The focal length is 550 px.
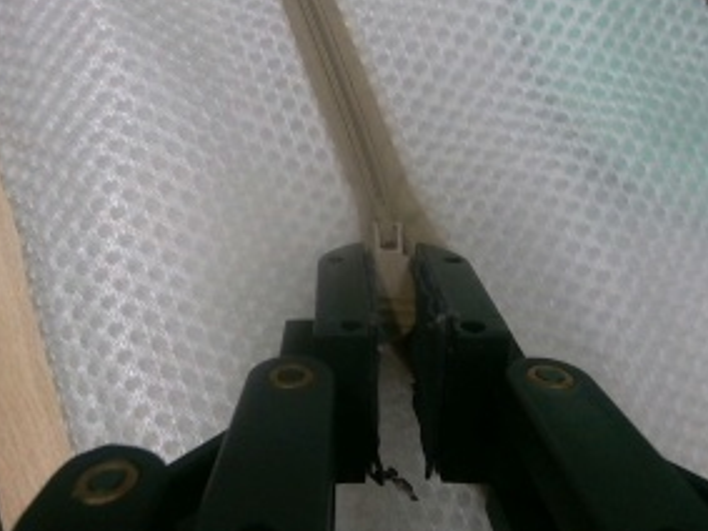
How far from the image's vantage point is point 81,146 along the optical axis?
0.13 metres

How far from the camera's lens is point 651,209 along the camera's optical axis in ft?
0.45

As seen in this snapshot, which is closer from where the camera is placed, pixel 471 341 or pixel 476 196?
pixel 471 341

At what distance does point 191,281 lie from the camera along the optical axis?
4.39 inches

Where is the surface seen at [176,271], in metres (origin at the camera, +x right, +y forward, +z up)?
(-0.039, 0.117, -0.001)

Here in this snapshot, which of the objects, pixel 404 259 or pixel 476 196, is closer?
pixel 404 259

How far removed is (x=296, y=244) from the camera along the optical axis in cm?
10.9

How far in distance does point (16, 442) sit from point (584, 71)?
162mm

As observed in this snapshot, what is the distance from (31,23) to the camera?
0.433ft

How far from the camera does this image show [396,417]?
0.10 m

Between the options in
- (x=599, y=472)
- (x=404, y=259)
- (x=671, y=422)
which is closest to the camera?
(x=599, y=472)

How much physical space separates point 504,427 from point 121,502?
0.05m

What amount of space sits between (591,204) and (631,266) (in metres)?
0.02

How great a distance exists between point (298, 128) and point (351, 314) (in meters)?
0.05

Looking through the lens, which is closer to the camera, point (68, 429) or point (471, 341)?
point (471, 341)

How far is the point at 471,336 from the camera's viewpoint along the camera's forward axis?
7.5 centimetres

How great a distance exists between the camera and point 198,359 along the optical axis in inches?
4.76

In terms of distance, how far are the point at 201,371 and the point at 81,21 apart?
9.0 cm

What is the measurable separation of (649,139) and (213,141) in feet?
0.35

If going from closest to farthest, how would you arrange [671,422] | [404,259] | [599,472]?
[599,472] < [404,259] < [671,422]

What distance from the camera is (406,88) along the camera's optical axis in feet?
0.42

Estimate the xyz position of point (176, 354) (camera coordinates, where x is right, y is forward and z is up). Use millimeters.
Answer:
(-40, 121, -20)

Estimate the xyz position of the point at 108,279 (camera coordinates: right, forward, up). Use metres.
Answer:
(-0.056, 0.122, -0.003)
